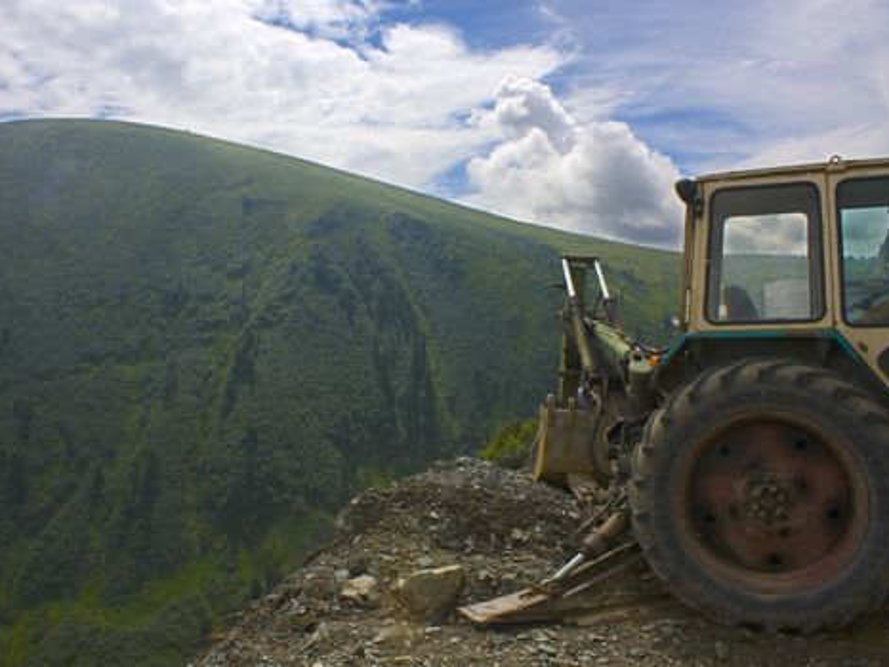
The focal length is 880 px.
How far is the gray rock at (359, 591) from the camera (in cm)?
672.7
